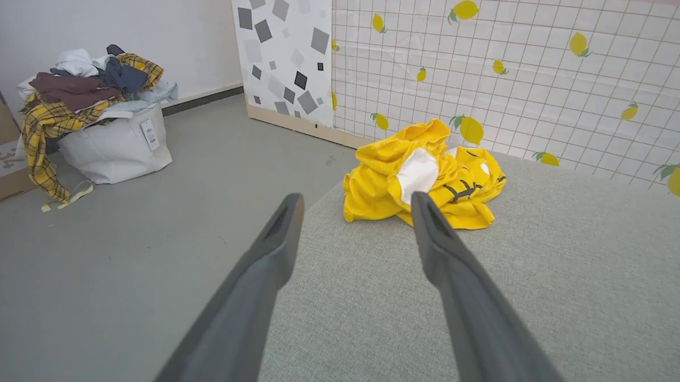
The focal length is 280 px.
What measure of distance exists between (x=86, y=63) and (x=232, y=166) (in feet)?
1.826

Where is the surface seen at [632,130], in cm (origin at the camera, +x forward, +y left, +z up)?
(71.9, -81.1, 16.7)

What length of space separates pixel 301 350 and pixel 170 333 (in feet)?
1.711

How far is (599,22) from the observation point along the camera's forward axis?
2.135ft

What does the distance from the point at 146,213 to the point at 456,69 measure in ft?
3.654

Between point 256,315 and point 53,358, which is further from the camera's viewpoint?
point 53,358

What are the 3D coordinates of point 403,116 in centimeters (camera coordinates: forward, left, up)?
(106.2, -24.2, 28.8)

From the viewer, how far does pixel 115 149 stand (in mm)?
976

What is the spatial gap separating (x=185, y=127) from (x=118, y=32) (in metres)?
0.505

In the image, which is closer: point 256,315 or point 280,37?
point 256,315

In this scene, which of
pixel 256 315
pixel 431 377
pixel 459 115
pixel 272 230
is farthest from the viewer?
pixel 459 115

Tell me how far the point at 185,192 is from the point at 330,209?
83.7cm

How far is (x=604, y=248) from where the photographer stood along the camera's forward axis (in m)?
0.283

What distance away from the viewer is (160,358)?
21.60 inches

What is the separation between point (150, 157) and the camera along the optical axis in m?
1.060

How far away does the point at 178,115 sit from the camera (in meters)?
1.622

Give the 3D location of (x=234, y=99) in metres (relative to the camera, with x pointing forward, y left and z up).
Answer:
(1.867, 0.711, 0.618)

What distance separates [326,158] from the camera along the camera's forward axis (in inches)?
47.25

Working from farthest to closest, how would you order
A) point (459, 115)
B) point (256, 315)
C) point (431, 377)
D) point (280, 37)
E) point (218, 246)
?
point (280, 37) → point (459, 115) → point (218, 246) → point (431, 377) → point (256, 315)

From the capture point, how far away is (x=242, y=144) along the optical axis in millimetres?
1316

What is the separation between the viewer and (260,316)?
0.233 ft

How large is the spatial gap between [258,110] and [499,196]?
1354mm

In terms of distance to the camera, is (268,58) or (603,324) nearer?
(603,324)
